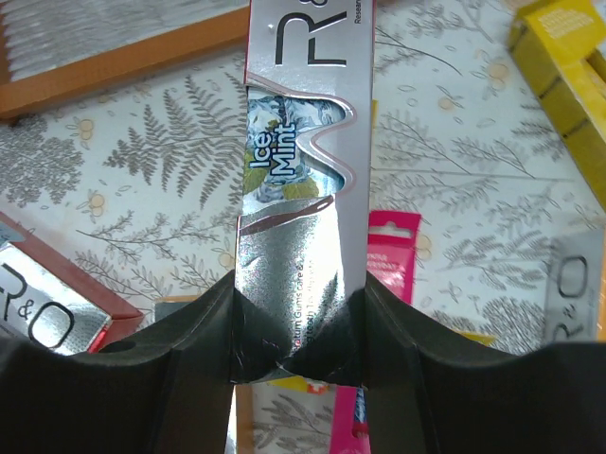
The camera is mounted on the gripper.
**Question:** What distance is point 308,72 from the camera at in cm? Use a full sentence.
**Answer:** The estimated depth of point 308,72 from the camera is 13.4 cm.

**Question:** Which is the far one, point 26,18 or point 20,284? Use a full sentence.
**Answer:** Between point 26,18 and point 20,284, the more distant from the lens is point 26,18.

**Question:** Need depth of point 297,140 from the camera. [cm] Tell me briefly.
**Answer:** Looking through the camera, point 297,140 is about 13.1 cm away.

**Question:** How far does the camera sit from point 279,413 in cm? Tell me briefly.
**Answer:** The range from the camera to point 279,413 is 23.1 cm.

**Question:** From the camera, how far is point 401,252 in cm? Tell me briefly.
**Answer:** By my estimate, point 401,252 is 20.5 cm from the camera.

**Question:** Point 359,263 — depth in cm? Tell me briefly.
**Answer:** Point 359,263 sits 12.5 cm from the camera.

